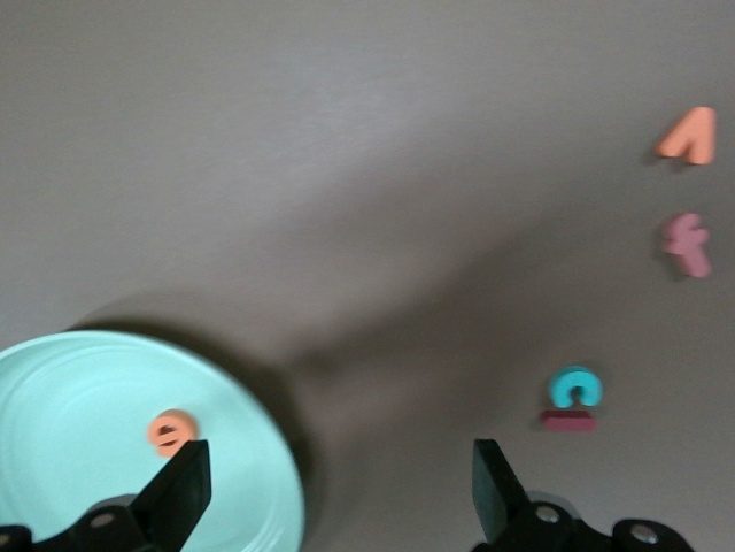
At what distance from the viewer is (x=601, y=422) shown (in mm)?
248

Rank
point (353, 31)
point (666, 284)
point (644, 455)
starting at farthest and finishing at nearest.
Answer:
point (644, 455) → point (666, 284) → point (353, 31)

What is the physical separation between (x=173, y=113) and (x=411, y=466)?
0.227 metres

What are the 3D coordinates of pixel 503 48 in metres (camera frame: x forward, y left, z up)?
(0.204, -0.061, 0.107)

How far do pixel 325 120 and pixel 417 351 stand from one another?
0.127 meters

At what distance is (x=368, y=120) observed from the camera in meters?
0.213

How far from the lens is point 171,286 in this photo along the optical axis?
23.4 cm

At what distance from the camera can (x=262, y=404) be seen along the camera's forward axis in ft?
0.818

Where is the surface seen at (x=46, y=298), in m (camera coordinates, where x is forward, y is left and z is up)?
(0.238, 0.175, -0.009)

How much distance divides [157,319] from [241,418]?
7.0cm

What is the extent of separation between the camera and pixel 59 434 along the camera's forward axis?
0.830ft

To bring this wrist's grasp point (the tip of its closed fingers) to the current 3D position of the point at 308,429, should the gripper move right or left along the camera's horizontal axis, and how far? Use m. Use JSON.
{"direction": "left", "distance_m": 0.025}

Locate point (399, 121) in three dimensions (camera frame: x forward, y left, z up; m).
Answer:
(0.212, -0.013, 0.076)

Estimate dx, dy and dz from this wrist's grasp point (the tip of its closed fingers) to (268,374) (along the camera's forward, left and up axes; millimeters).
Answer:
(81, 46, 11)

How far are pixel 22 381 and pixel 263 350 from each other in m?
0.131

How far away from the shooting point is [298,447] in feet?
0.839

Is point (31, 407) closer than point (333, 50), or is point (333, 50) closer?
point (333, 50)

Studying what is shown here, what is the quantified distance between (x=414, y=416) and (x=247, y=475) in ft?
0.332

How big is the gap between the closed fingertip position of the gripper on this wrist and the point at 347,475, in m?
0.108

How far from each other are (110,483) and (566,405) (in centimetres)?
26.5

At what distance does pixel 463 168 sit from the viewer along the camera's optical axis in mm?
217

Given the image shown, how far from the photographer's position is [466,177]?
21.8 cm

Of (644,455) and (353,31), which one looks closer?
(353,31)

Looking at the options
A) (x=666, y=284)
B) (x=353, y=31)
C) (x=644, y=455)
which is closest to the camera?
(x=353, y=31)

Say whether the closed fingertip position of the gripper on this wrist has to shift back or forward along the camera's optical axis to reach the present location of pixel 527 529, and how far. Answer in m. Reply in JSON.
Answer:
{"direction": "back", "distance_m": 0.065}

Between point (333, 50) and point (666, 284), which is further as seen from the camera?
point (666, 284)

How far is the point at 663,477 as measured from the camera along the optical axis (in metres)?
0.256
